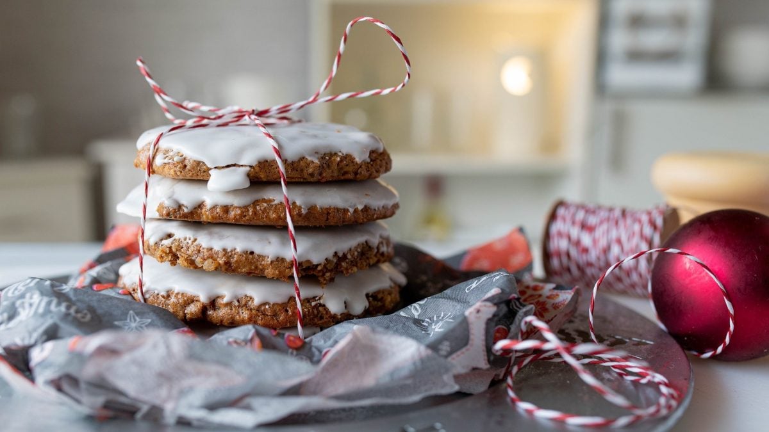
Give me the difference in range between the spool of twine located at <603, 244> and the stack of iced gingerbread cookies located at <249, 224>, the first being farther. A rough figure will do.
6 centimetres
what is distance of the iced gingerbread cookie located at <263, 295> to the camera
A rough figure will do.
28 centimetres
Estimate depth: the point at <163, 157>. A rough figure will do.
28 centimetres
What's the straight distance from the iced gingerbread cookie located at <263, 295> over to the spool of twine located at <603, 244>? A rough figure will do.
13 centimetres
Tell me the distance between the camera and the point at <212, 242>. A rough figure will do.
28 centimetres
